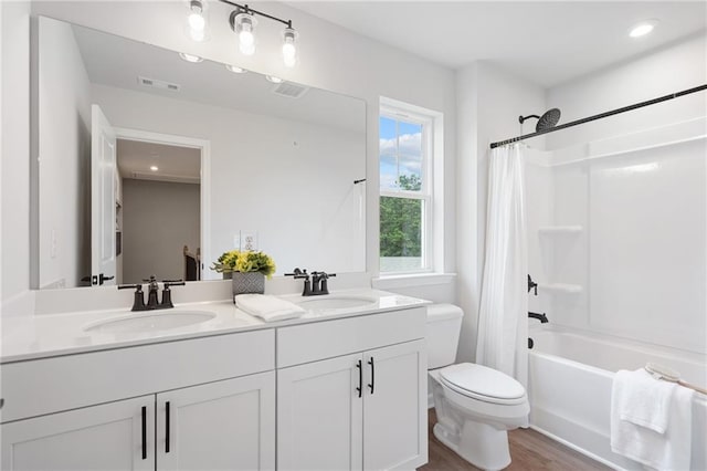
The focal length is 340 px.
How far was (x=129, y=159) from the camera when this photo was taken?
1.55 meters

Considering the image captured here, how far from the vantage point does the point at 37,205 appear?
129cm

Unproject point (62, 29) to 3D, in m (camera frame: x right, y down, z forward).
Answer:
(-1.20, -0.85, 1.39)

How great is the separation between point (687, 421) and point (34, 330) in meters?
2.64

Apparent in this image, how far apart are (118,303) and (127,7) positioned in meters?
1.31

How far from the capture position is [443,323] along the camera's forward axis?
214cm

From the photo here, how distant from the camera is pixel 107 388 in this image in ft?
3.25

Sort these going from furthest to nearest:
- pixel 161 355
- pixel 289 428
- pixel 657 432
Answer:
pixel 657 432 → pixel 289 428 → pixel 161 355

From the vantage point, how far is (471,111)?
2.53 meters

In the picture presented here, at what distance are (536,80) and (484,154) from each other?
3.16 ft

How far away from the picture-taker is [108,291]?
145 centimetres

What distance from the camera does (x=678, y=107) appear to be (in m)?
2.29

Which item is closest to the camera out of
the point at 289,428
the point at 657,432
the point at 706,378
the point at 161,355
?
the point at 161,355

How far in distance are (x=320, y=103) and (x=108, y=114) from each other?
3.52 feet

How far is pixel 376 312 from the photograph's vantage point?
4.99 feet

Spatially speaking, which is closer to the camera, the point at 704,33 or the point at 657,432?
the point at 657,432

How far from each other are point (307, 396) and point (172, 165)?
1.23 m

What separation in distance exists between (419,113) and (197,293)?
77.6 inches

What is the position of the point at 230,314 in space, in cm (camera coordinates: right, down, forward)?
(-51, 33, 139)

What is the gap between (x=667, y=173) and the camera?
2332 mm

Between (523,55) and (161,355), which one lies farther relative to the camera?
(523,55)

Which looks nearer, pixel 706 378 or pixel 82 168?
pixel 82 168

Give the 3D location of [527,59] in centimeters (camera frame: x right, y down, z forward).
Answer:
(129, -130, 249)
